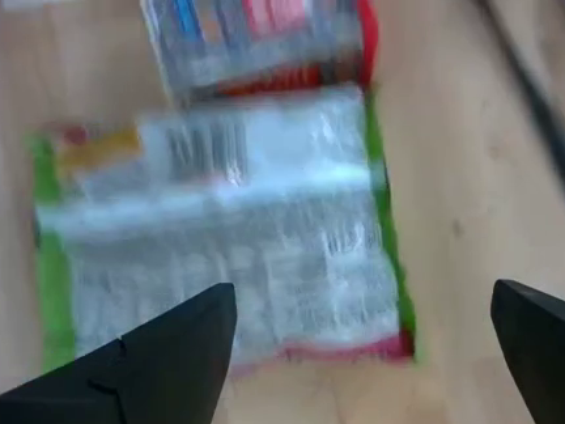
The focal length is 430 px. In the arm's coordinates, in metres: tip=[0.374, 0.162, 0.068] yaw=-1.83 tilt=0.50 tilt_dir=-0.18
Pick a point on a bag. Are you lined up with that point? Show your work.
Bag: pixel (225, 236)
Going straight down, the gripper lands at: (368, 301)
Error right in the image ~ -0.047 m
Error up in the image ~ 0.022 m
Image right, in the arm's axes = (cos(yaw), sin(yaw)) = (cos(-1.83), sin(-1.83)) = (-0.256, -0.967)
Image up, in the arm's axes = (-sin(yaw), cos(yaw)) = (0.967, -0.256)
Move = error right * image right + error up * image up = -0.047 * (-0.256, -0.967) + 0.022 * (0.967, -0.256) = (0.033, 0.040) m
New position = tip + move = (0.374, 0.162) + (0.033, 0.040) = (0.407, 0.202) m
Length of the move = sqrt(0.033**2 + 0.040**2) = 0.052 m
Lined up (within 0.02 m)? 0.052 >= 0.02, so no
